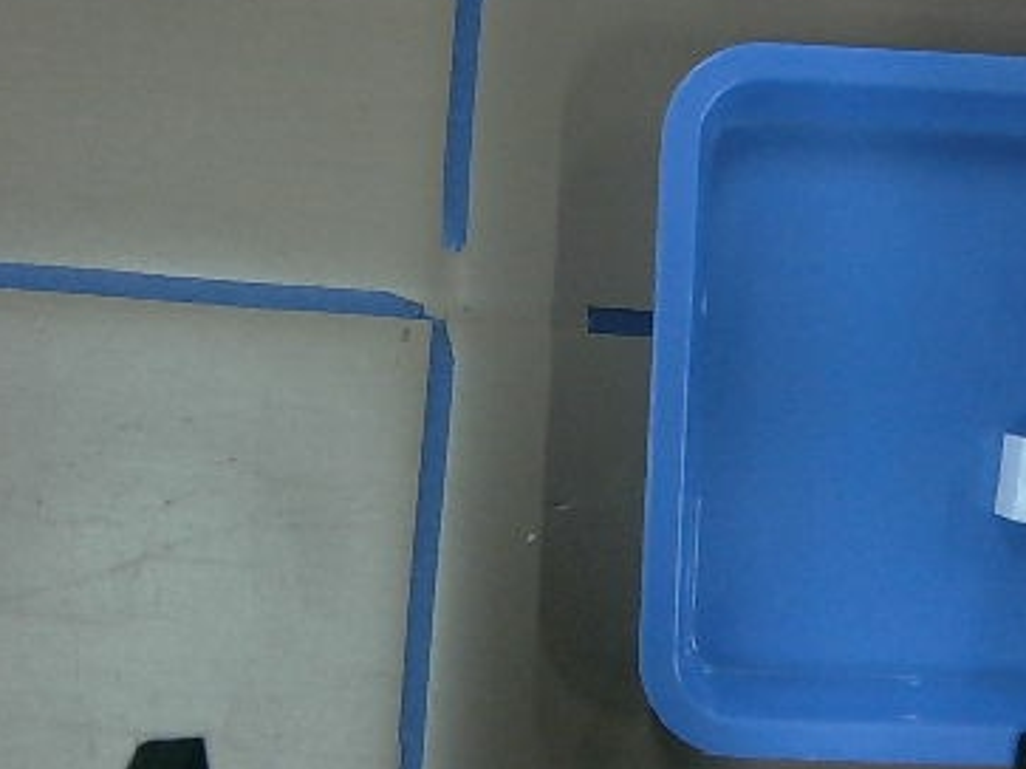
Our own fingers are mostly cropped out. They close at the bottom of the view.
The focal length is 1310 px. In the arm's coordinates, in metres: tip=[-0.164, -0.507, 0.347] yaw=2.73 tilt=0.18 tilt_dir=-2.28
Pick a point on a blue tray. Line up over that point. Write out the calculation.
Blue tray: at (934, 253)
Spot straight below the gripper: (510, 474)
Error right in the picture ≈ 0.172 m
Error up in the picture ≈ 0.086 m
Picture right, in the arm's axes = (cos(yaw), sin(yaw)) = (cos(2.73), sin(2.73)) = (-0.916, 0.400)
Picture up, in the arm's axes = (-sin(yaw), cos(yaw)) = (-0.400, -0.916)
Move = error right · picture right + error up · picture up = 0.172 · (-0.916, 0.400) + 0.086 · (-0.400, -0.916) = (-0.192, -0.010) m
Target = tip + move = (-0.164, -0.507) + (-0.192, -0.010) = (-0.356, -0.517) m
Distance to move = √((-0.192)² + (-0.010)²) = 0.192 m
Lined up before the move (within 0.02 m)? 0.192 ≥ 0.02, so no
